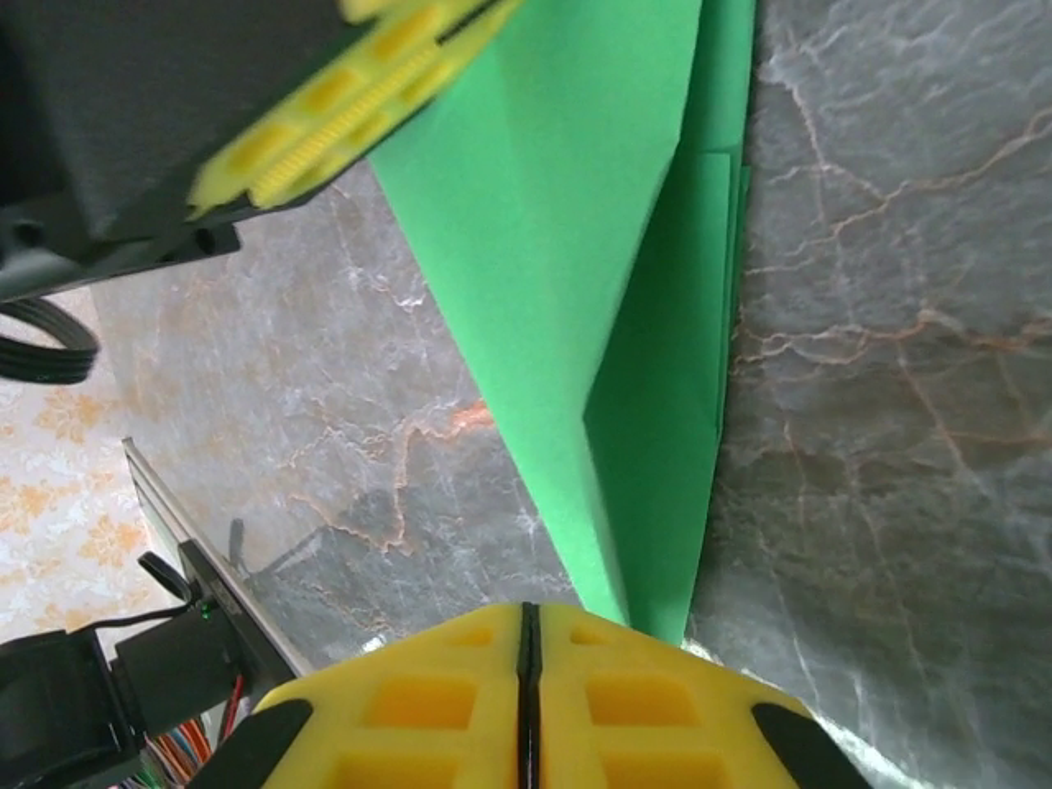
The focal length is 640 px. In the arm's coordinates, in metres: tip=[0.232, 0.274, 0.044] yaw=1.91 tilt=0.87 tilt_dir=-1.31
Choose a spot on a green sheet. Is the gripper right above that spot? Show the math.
Green sheet: pixel (564, 193)
Where the gripper would land: (641, 565)
Offset right in the image ≈ -0.021 m
Offset up in the image ≈ 0.058 m
Image right, in the arm's axes = (cos(yaw), sin(yaw)) = (cos(1.91), sin(1.91)) = (-0.333, 0.943)
Image up, in the arm's axes = (-sin(yaw), cos(yaw)) = (-0.943, -0.333)
Move = offset right · image right + offset up · image up = -0.021 · (-0.333, 0.943) + 0.058 · (-0.943, -0.333) = (-0.048, -0.039) m
Target = tip + move = (0.232, 0.274) + (-0.048, -0.039) = (0.184, 0.235) m
Distance to move = √((-0.048)² + (-0.039)²) = 0.062 m
Lined up (within 0.02 m)? 0.062 ≥ 0.02, so no
